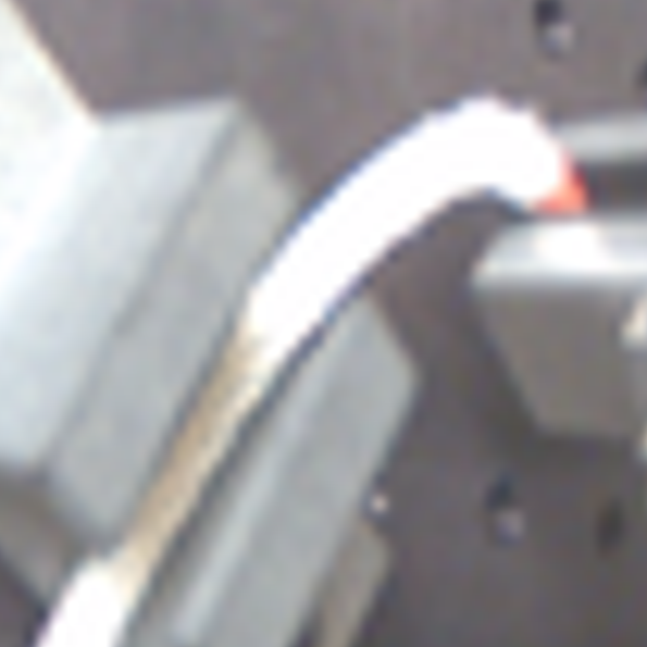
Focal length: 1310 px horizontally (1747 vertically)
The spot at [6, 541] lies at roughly 119 millimetres from the camera.
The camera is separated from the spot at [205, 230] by 103 millimetres.
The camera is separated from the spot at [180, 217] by 101 millimetres.
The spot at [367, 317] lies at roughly 114 millimetres from the camera.
